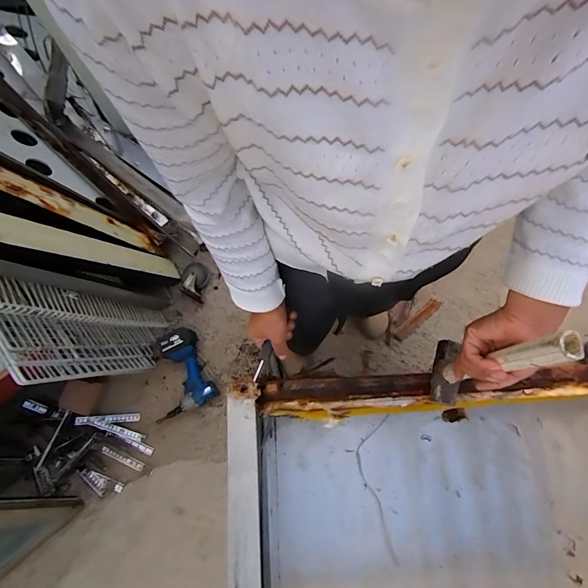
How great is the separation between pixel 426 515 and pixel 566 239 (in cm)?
100.7

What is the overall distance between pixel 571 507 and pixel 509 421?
0.917 feet

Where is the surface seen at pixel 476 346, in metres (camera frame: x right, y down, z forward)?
(0.215, 0.062, 0.440)

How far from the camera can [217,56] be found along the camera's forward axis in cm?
18.8

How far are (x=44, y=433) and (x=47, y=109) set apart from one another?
1.077m

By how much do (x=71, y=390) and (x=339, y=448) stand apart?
0.872 metres

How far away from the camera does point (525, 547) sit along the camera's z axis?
1079 mm

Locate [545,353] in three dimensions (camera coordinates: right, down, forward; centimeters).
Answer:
(23.0, 5.4, 34.1)

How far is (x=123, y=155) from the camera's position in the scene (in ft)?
4.942

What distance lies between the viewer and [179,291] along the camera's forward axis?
1.330 metres

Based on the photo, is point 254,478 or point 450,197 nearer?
point 450,197

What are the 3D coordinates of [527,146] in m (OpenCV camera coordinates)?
(0.130, -0.082, 0.208)

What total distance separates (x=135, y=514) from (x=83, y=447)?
266 millimetres

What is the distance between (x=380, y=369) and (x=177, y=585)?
0.863m

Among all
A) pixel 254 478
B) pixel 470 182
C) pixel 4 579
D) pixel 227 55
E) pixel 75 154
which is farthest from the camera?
pixel 75 154

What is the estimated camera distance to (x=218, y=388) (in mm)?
1259

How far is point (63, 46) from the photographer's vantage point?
1151 millimetres

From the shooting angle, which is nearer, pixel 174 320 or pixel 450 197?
pixel 450 197

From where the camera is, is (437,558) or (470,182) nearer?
(470,182)

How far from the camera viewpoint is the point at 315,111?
0.671ft

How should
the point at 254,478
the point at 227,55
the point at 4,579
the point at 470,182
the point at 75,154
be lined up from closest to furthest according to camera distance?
the point at 227,55, the point at 470,182, the point at 254,478, the point at 4,579, the point at 75,154

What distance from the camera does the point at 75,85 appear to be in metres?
1.480

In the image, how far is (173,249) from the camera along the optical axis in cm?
133.7
